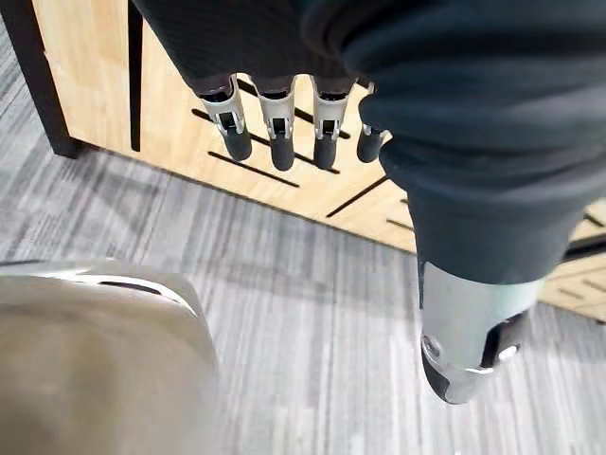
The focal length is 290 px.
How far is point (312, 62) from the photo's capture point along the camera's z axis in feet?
0.253

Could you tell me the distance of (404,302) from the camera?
36.40 inches

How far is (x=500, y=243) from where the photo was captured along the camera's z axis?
6.4 cm

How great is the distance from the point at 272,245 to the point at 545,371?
4.044 ft

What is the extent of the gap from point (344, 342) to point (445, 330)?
0.735 metres

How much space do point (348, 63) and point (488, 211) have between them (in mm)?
44

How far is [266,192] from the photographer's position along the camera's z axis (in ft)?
2.231

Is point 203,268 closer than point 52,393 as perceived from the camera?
No

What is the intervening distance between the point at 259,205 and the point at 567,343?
1.504 metres

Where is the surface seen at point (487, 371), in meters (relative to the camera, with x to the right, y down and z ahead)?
(0.053, 0.040, 0.086)

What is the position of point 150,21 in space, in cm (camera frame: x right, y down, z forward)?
(-4.0, -5.4, 7.1)

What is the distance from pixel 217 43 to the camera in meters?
0.074

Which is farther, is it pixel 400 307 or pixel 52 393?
pixel 400 307

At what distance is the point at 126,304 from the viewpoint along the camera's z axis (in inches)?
7.83

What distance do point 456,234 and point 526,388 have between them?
4.537 feet

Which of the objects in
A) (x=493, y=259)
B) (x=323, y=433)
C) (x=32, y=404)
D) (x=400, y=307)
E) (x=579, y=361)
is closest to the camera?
(x=493, y=259)

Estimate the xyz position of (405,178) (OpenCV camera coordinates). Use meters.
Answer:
(0.024, -0.014, 0.071)

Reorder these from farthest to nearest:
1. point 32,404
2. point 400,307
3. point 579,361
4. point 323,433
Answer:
point 579,361, point 400,307, point 323,433, point 32,404

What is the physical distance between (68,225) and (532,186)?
73.3 cm

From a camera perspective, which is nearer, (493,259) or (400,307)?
(493,259)

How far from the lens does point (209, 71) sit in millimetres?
86

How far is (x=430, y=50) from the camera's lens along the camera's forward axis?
0.161 ft

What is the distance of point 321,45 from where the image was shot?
65 millimetres
